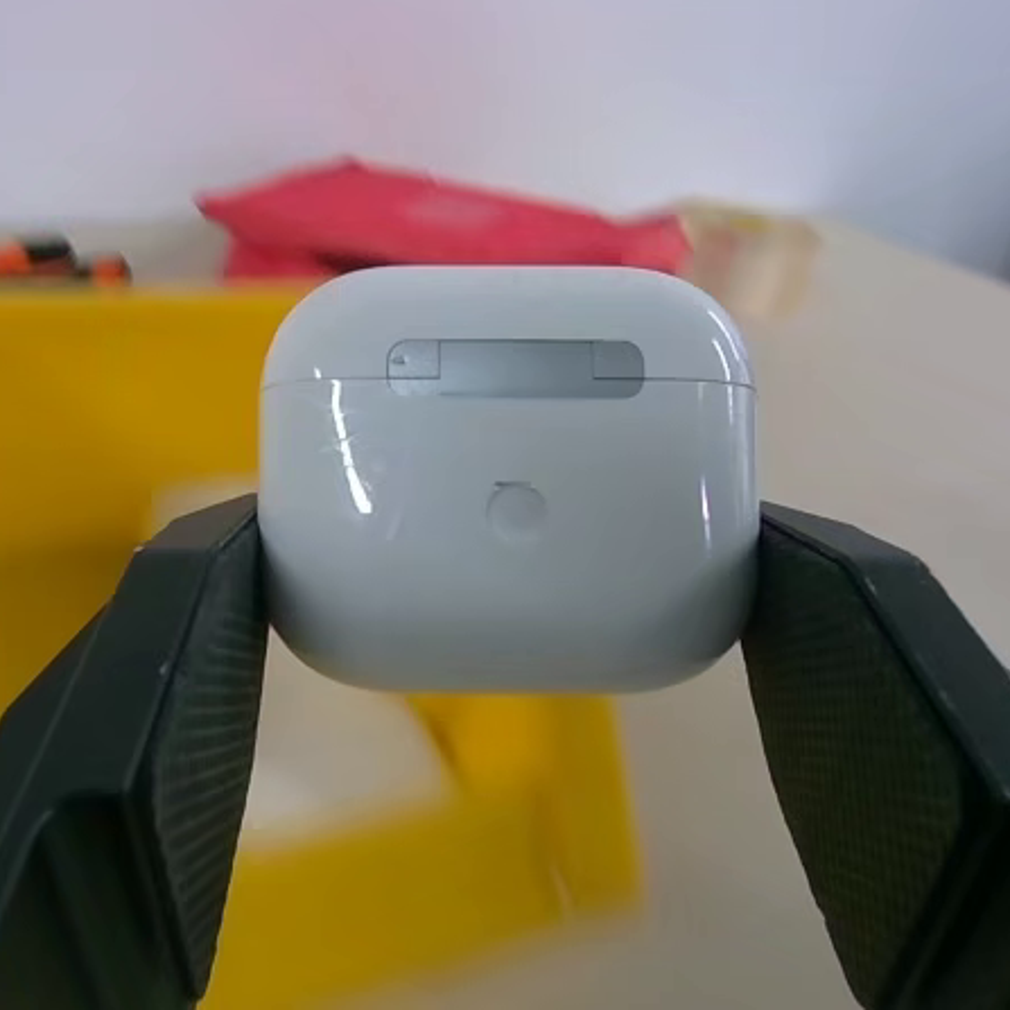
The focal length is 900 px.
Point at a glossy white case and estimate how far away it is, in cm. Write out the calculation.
Pixel: (502, 523)
Endpoints: (260, 479), (753, 479)
Size in pixels = 753 - 260 = 493 px
Physical size ≈ 5.0 cm
Depth = focal length * physical size / size in pixels = 900 * 5.0 / 493 = 9.1 cm
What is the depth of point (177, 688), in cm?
6.3
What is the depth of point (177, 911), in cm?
6.3
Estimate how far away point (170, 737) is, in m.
0.061
